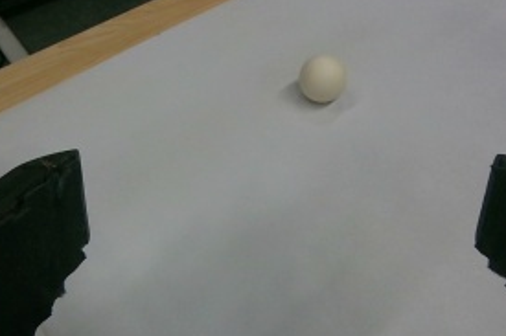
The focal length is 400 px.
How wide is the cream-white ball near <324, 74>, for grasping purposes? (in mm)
around 36 millimetres
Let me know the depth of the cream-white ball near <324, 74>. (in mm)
around 326 millimetres
